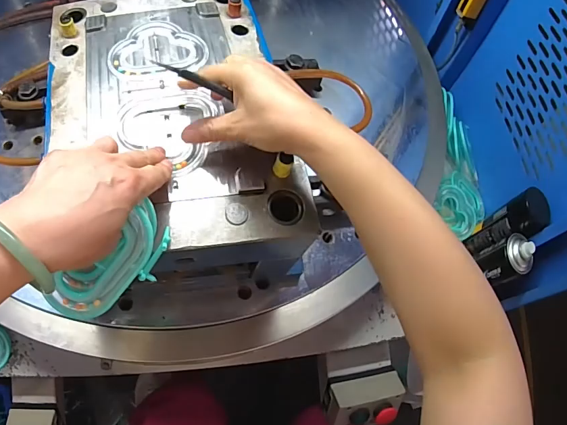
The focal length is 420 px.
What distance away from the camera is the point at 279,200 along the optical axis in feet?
1.26

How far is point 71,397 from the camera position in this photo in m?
0.98

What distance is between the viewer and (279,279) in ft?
1.77

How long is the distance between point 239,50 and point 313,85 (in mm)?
227

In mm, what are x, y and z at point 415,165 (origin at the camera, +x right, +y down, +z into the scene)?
(220, -75, 652)

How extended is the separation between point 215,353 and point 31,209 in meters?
0.38

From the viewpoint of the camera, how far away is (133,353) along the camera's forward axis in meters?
0.50

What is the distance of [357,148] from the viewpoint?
30.5 cm

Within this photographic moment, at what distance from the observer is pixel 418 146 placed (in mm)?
671

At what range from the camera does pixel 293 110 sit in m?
0.31

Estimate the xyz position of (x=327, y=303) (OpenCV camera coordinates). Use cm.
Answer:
(6.3, 11.6, 54.1)

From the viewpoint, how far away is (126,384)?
996mm

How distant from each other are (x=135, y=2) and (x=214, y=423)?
0.63 metres

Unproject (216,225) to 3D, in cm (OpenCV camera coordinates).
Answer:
(-5.9, 1.2, 36.3)

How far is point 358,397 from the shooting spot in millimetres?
633
